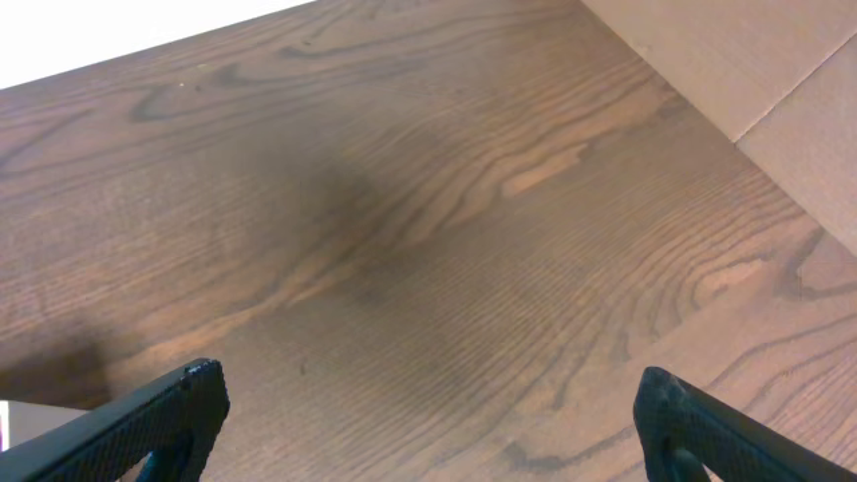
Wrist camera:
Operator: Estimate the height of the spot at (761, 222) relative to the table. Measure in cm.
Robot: Its height is 0.0 cm.
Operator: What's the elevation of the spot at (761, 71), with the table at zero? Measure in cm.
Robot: Its height is 7.1 cm.
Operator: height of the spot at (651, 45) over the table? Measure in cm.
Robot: It's 1.7 cm up.
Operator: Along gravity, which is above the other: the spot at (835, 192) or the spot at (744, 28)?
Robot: It's the spot at (744, 28).
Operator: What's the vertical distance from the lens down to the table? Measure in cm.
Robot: It's 35.5 cm up.
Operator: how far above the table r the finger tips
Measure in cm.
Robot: I'd estimate 25.5 cm.
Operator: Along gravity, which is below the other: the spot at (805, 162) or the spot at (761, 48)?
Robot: The spot at (805, 162) is lower.
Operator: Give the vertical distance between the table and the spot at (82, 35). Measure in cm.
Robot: It's 3.5 cm up.
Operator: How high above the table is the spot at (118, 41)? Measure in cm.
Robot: Its height is 1.9 cm.
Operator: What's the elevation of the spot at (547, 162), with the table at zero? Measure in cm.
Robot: Its height is 0.0 cm.
